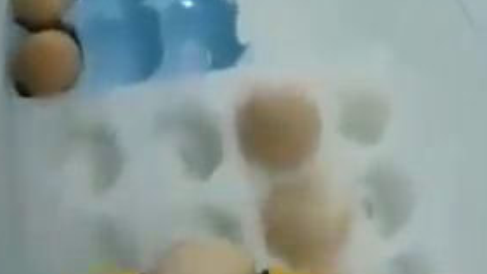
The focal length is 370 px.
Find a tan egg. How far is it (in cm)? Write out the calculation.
Location: (278, 118)
Endpoints: (236, 129), (321, 129)
Size in the image = 321 − 236 = 85 px
True size ≈ 4.2 cm
Depth = focal length × true size ÷ size in the image = 370 × 4.2 ÷ 85 = 18.3 cm
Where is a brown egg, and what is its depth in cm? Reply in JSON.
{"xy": [47, 65], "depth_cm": 18.0}
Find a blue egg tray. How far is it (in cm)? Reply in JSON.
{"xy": [151, 14], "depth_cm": 20.8}
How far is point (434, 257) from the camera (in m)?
0.170
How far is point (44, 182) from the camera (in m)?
0.167
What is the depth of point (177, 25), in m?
0.212
